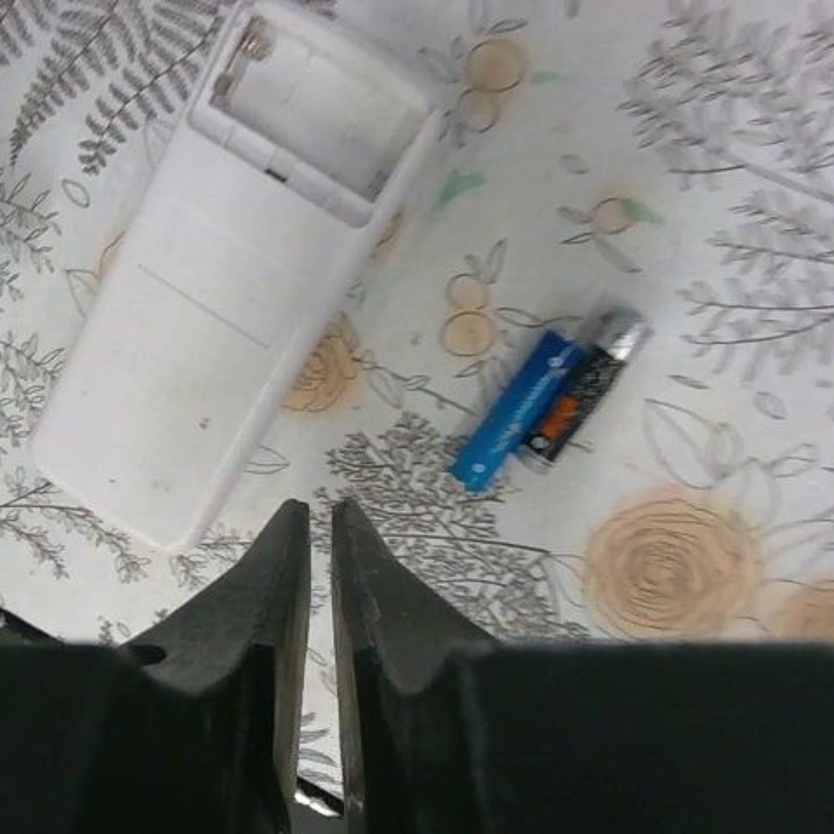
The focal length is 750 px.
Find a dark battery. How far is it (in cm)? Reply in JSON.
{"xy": [621, 329], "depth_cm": 17.3}
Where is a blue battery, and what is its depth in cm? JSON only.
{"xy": [534, 386], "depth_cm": 17.5}
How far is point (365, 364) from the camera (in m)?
0.192
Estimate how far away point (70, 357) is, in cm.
19.2
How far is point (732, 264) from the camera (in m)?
0.168
